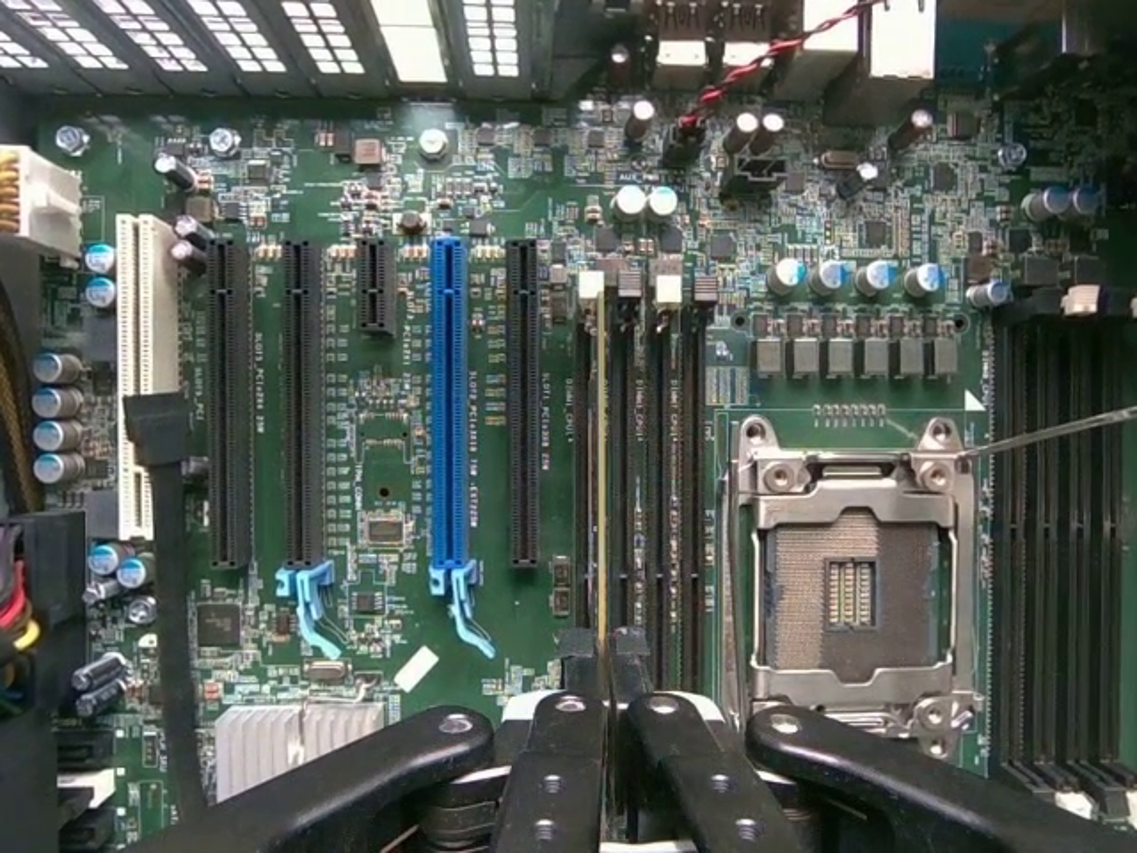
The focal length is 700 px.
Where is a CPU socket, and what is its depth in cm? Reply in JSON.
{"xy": [862, 534], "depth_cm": 20.6}
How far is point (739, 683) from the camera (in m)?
0.205
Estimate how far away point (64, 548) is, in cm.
18.8
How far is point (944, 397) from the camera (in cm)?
20.9
